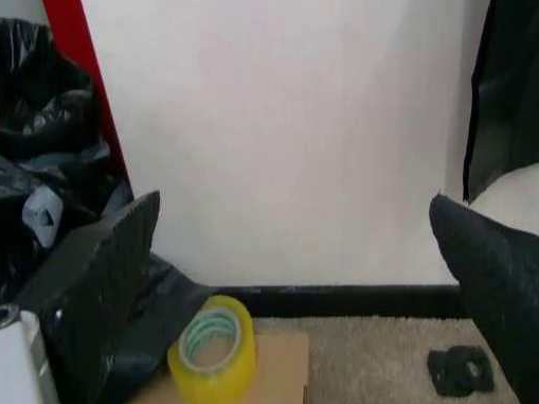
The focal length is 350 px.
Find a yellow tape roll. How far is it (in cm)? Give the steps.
Location: (212, 388)
Edge pixels: (185, 330), (251, 382)
Size in pixels = √((251 - 185)² + (382 - 330)²) = 84 px
Physical size ≈ 11.2 cm
Depth = focal length × physical size / size in pixels = 350 × 11.2 / 84 = 46.7 cm
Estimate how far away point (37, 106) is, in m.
0.610
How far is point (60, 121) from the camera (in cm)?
55.6
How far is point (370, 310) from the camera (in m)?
0.587
